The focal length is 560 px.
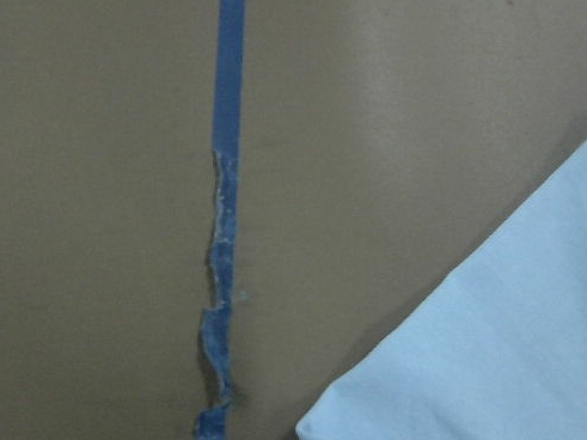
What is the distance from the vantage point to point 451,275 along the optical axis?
0.205m

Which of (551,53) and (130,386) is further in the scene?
(551,53)

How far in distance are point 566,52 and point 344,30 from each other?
99mm

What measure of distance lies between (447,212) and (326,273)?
54 mm

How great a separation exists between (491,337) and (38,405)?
0.504ft

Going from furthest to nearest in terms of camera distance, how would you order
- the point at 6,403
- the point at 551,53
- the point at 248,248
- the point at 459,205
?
the point at 551,53
the point at 459,205
the point at 248,248
the point at 6,403

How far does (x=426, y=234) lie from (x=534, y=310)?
48 millimetres

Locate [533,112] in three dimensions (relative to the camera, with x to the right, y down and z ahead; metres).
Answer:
(0.099, -0.044, 0.238)

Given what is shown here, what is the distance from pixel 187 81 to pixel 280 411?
4.95 inches

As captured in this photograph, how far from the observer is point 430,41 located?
0.241 meters

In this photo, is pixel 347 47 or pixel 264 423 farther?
pixel 347 47

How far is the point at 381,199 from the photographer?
0.692 feet

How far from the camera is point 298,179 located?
207mm

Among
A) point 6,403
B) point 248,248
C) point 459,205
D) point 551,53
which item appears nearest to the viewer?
point 6,403

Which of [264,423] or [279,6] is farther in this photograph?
[279,6]

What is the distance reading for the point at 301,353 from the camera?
18.6 cm

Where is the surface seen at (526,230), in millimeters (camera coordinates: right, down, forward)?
(89, 4, 217)

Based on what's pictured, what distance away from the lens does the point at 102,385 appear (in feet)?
0.560

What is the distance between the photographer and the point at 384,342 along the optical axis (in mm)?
191

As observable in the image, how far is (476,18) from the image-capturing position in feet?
0.819

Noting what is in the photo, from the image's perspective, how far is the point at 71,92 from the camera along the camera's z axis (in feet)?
0.668

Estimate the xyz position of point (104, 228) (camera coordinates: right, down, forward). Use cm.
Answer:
(-6.5, 0.3, 18.8)

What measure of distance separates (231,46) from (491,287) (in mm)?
136
